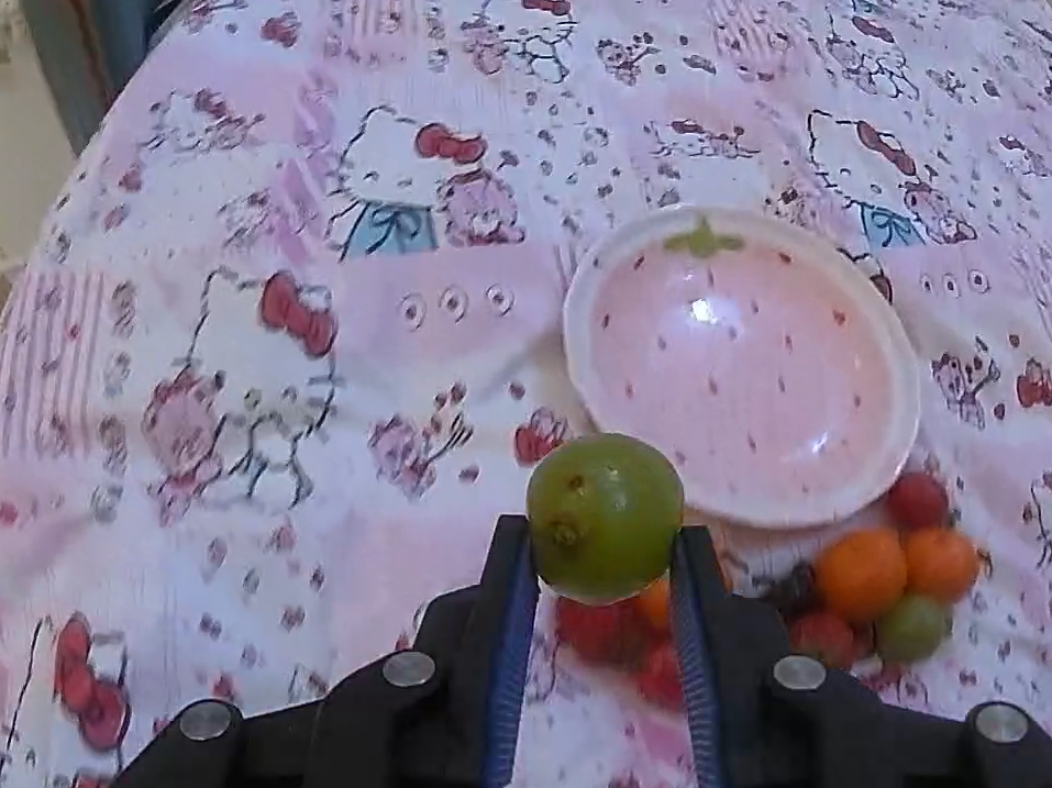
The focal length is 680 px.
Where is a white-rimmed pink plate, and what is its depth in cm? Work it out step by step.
Pixel: (720, 337)
Edge pixels: (606, 240), (887, 487)
Apparent size = √((887 − 606)² + (487 − 240)²) = 374 px
Actual size ≈ 19.8 cm
Depth = focal length × actual size / apparent size = 680 × 19.8 / 374 = 36.0 cm
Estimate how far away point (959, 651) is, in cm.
27.5
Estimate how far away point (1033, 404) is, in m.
0.373
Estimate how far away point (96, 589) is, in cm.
20.7
